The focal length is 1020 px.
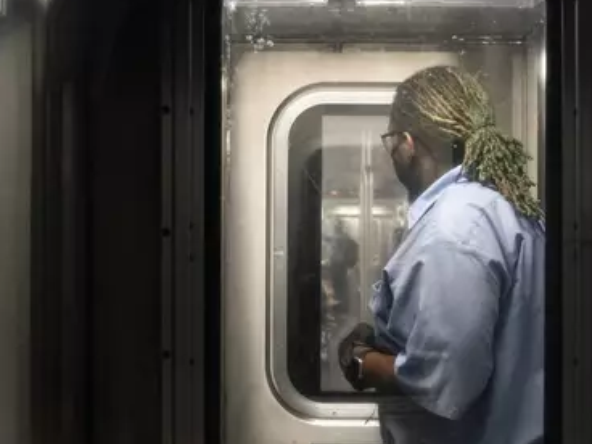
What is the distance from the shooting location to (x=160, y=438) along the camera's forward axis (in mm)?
1957

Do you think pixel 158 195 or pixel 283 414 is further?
pixel 283 414

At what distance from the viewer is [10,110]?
1704mm

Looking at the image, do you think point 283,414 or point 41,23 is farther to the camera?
point 283,414

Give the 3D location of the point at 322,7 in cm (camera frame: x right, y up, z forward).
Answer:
(6, 46, 218)

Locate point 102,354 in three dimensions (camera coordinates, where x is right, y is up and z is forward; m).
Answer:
(-0.36, -0.25, 1.93)

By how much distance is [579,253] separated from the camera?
1903 millimetres

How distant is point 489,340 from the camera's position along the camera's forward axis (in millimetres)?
1992

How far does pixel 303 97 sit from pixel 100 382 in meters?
0.83

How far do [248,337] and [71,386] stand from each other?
17.1 inches

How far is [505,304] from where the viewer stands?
2.00m

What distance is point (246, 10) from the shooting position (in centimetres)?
212

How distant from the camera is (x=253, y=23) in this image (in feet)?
7.10

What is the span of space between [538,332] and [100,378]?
0.84 m

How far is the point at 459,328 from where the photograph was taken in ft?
6.53

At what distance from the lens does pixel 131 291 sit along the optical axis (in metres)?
1.95

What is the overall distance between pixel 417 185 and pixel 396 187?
4 cm

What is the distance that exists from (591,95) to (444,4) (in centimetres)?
40

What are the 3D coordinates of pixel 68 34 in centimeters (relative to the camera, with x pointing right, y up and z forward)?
(-40, 33, 184)

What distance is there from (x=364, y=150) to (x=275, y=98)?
0.30m

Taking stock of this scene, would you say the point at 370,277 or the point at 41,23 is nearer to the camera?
the point at 41,23
